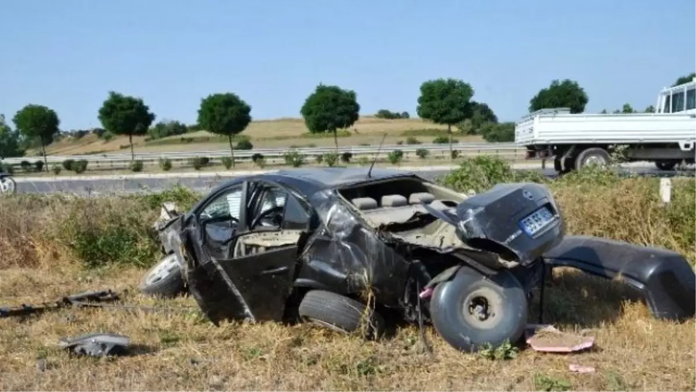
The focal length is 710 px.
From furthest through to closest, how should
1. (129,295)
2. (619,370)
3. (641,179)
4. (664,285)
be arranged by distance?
(641,179), (129,295), (664,285), (619,370)

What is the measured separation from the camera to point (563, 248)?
655 cm

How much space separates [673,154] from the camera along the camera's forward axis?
1970 centimetres

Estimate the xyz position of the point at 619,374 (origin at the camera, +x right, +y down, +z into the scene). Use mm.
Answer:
(1754, 1156, 4574)

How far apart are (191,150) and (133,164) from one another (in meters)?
19.4

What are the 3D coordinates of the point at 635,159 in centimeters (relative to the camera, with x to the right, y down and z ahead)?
(816, -102, 2008)

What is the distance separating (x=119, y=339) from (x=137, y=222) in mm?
4369

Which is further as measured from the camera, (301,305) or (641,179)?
(641,179)

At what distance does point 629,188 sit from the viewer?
8.71m

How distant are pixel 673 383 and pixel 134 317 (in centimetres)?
446

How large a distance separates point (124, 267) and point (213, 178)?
601 centimetres

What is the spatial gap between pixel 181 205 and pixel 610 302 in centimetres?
609

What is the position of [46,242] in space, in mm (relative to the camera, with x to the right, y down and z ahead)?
(-4076, 627, 9547)

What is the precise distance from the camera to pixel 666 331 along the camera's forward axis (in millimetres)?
5461

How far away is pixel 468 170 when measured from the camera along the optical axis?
33.4ft

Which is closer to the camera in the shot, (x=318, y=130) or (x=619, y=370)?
(x=619, y=370)

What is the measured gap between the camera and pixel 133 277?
337 inches

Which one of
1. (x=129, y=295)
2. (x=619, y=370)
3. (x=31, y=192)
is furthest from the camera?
(x=31, y=192)

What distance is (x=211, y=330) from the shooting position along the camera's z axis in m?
5.89

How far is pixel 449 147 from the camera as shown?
125 feet

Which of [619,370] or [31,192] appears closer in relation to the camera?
[619,370]

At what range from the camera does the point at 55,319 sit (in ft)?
21.2

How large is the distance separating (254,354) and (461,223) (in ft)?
5.80
